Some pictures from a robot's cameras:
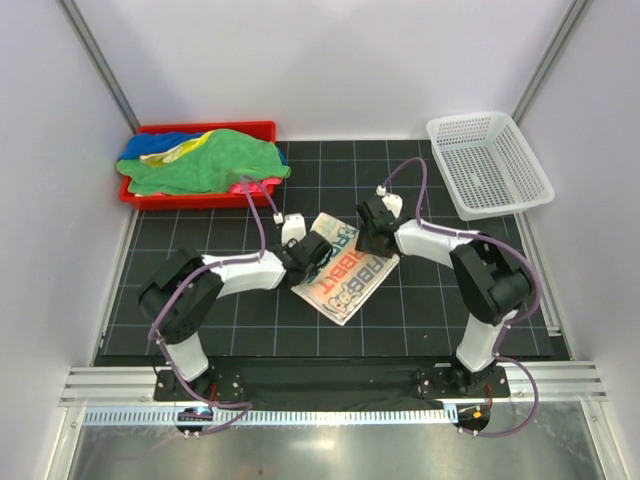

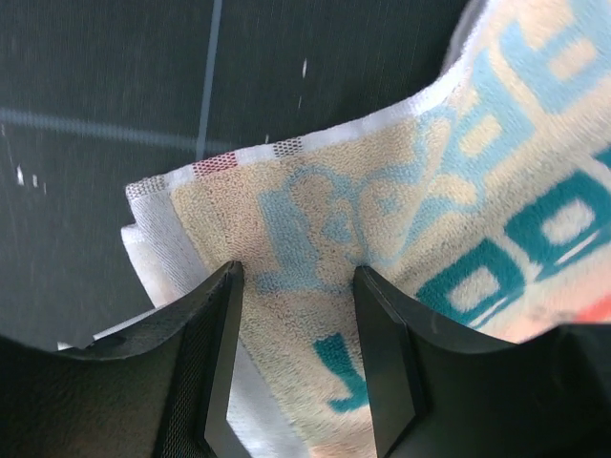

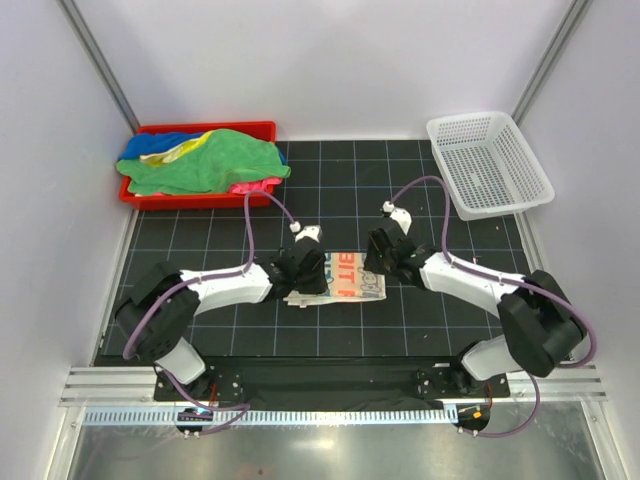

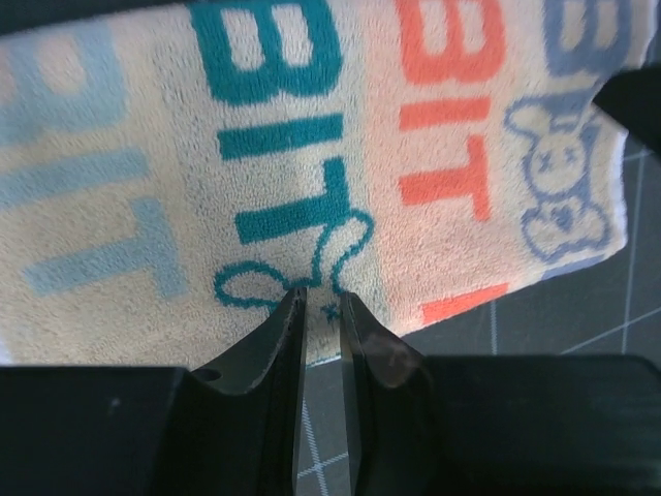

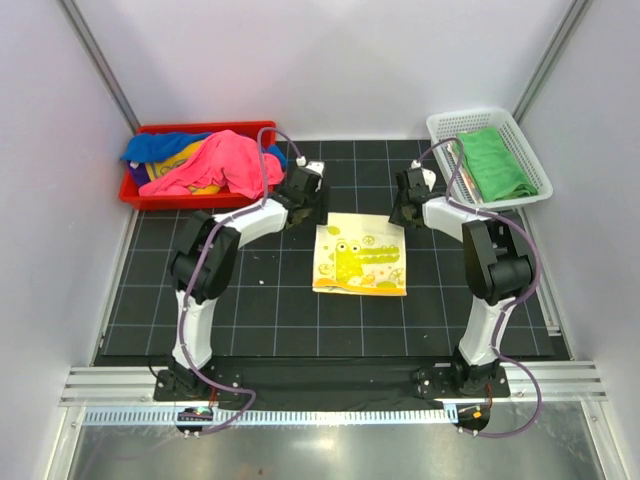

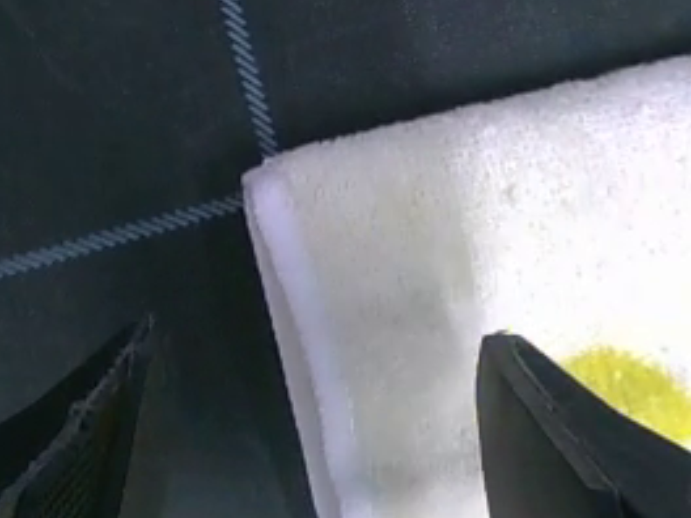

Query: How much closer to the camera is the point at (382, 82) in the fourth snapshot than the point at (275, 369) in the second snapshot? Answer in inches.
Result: 1.0 inches.
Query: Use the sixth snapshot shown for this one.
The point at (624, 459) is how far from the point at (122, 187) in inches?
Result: Roughly 3.9 inches.
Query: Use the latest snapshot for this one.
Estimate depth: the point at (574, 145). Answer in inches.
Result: Roughly 6.4 inches.
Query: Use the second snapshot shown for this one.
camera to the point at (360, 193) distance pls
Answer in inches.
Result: Roughly 5.6 inches.
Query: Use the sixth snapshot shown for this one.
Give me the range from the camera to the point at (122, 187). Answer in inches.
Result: Roughly 6.5 inches.
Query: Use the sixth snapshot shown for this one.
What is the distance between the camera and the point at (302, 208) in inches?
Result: Roughly 6.2 inches.
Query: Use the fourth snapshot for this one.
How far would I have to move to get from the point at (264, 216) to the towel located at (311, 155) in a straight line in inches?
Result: Roughly 1.0 inches.
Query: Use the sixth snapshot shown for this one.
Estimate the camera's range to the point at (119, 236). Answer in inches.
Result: Roughly 6.6 inches.
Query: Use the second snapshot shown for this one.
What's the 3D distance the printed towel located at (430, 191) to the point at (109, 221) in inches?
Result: Roughly 5.0 inches.
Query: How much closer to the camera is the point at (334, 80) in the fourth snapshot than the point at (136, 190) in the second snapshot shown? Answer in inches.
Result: 0.8 inches.
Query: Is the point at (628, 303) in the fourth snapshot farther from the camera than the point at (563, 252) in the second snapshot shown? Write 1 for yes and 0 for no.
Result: 1
